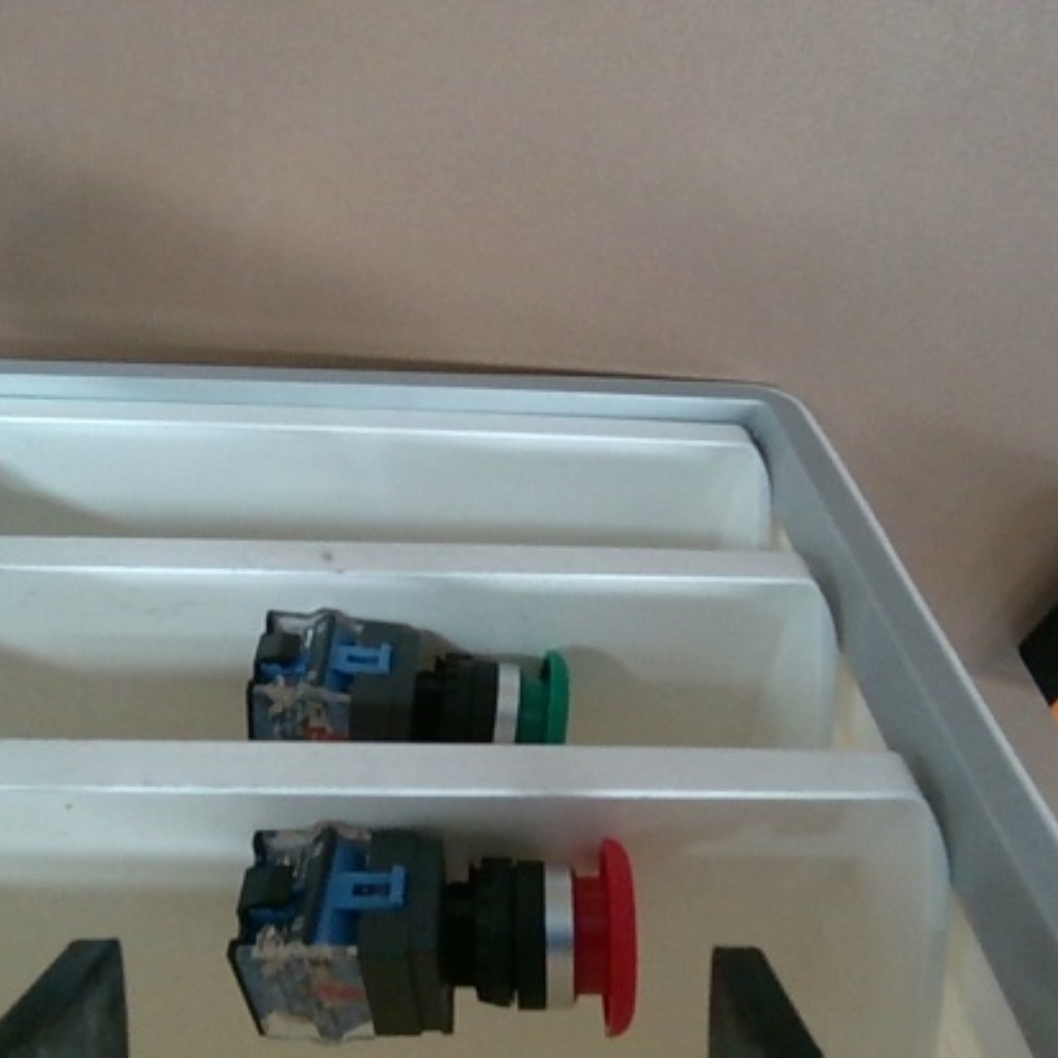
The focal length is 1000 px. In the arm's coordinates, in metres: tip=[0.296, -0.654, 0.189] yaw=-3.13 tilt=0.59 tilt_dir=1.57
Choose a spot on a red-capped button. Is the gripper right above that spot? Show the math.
Red-capped button: pixel (436, 931)
Where the gripper would land: (427, 818)
Error right in the image: about 0.003 m
Error up in the image: about -0.012 m
Image right, in the arm's axes = (cos(yaw), sin(yaw)) = (cos(-3.13), sin(-3.13)) = (-1.000, -0.012)
Image up, in the arm's axes = (-sin(yaw), cos(yaw)) = (0.012, -1.000)
Move = error right * image right + error up * image up = 0.003 * (-1.000, -0.012) + (-0.012) * (0.012, -1.000) = (-0.003, 0.012) m
Target = tip + move = (0.296, -0.654) + (-0.003, 0.012) = (0.293, -0.642) m
Length of the move = sqrt((-0.003)^2 + 0.012^2) = 0.012 m
Lined up (within 0.02 m)? 0.012 < 0.02, so yes
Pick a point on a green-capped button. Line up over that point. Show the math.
Green-capped button: pixel (413, 698)
Where the gripper would land: (427, 818)
Error right in the image: about -0.005 m
Error up in the image: about -0.012 m (as if seen from straight overhead; perspective puts the point's pixel above the landing spot)
Image right, in the arm's axes = (cos(yaw), sin(yaw)) = (cos(-3.13), sin(-3.13)) = (-1.000, -0.012)
Image up, in the arm's axes = (-sin(yaw), cos(yaw)) = (0.012, -1.000)
Move = error right * image right + error up * image up = -0.005 * (-1.000, -0.012) + (-0.012) * (0.012, -1.000) = (0.005, 0.012) m
Target = tip + move = (0.296, -0.654) + (0.005, 0.012) = (0.301, -0.642) m
Length of the move = sqrt(0.005^2 + 0.012^2) = 0.013 m
Lined up already (within 0.02 m)? 0.013 < 0.02, so yes
